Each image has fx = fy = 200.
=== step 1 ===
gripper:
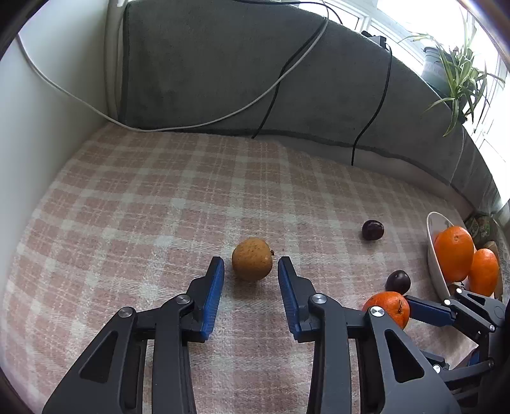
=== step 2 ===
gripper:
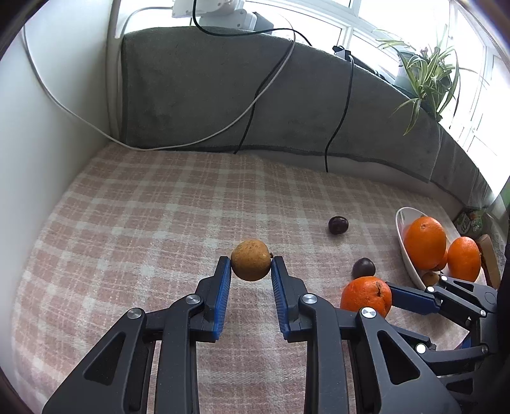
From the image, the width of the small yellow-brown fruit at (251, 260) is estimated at 1.1 inches.
